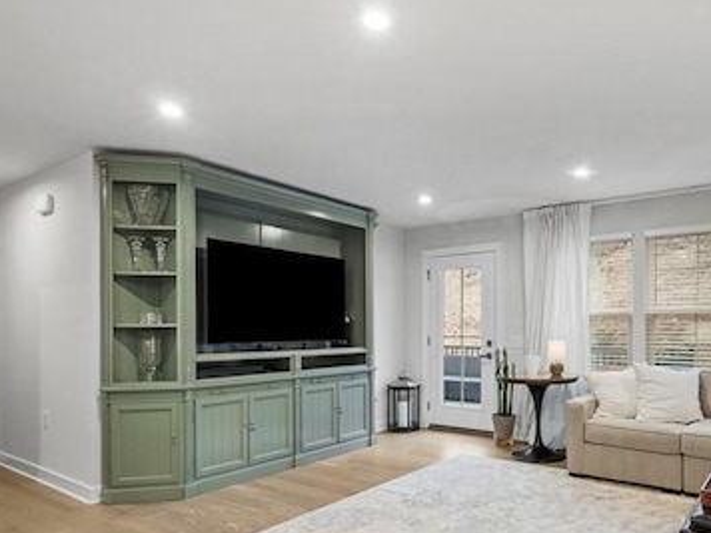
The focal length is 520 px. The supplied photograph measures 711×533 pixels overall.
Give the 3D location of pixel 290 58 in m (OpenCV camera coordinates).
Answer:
(-0.26, -0.95, 2.65)

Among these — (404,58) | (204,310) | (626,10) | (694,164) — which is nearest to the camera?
(626,10)

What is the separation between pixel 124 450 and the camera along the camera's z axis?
395 centimetres

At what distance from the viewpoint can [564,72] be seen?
2.51m

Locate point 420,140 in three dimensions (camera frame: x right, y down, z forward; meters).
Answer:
(0.48, -0.83, 3.58)

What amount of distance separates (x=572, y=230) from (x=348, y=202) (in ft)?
7.45

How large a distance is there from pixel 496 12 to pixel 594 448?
3.18 m

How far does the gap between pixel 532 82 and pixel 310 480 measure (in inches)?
131

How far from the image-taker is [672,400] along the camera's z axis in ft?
11.6

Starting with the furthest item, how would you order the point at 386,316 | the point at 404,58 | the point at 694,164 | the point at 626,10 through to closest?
the point at 386,316
the point at 694,164
the point at 404,58
the point at 626,10

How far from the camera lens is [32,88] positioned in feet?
10.5

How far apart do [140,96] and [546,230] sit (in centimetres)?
366

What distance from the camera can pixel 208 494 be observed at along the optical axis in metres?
3.95

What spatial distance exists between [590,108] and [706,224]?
223 centimetres

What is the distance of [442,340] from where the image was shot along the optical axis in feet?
20.0

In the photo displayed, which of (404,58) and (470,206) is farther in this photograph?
(470,206)

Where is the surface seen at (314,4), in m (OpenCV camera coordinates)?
(-0.12, -1.00, 2.20)

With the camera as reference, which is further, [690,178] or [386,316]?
[386,316]

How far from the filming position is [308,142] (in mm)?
3767

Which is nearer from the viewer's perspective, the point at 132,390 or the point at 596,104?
the point at 596,104

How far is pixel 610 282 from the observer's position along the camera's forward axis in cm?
479

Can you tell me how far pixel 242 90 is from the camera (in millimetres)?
3035

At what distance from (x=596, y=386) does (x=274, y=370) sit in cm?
284
